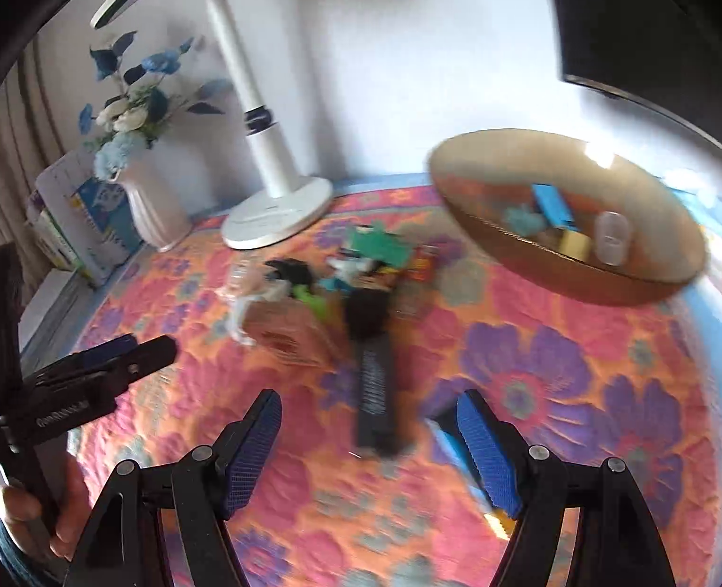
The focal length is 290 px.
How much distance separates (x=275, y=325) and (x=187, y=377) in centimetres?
12.6

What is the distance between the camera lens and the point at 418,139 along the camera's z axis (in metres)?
0.367

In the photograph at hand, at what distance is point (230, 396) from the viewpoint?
18.6 cm

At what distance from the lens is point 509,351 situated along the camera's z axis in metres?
0.166

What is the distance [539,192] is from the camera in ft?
0.853

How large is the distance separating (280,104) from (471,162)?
288mm

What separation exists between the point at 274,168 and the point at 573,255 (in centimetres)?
35.4

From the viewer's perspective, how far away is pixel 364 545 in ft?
0.343

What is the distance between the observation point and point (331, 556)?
0.335 ft

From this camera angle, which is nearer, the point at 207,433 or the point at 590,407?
the point at 590,407

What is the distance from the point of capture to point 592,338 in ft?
0.504

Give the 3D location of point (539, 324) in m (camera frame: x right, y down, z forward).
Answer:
(0.123, 0.019, 0.174)

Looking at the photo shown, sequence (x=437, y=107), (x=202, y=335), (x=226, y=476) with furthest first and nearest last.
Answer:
(x=437, y=107)
(x=202, y=335)
(x=226, y=476)

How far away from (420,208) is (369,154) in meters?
0.159

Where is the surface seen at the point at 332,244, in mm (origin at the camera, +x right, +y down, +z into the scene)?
(-29, -49, 291)

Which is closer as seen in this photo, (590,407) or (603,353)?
(590,407)

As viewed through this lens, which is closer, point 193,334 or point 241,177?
point 193,334

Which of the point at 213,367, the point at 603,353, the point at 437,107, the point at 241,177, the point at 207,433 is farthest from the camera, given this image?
the point at 241,177

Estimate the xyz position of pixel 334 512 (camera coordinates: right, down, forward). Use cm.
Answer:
(-1.5, 11.4, 12.1)

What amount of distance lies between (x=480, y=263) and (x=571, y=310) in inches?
3.35

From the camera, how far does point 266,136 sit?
315mm

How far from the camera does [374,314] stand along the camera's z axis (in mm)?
185

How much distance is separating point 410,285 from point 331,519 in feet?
0.545
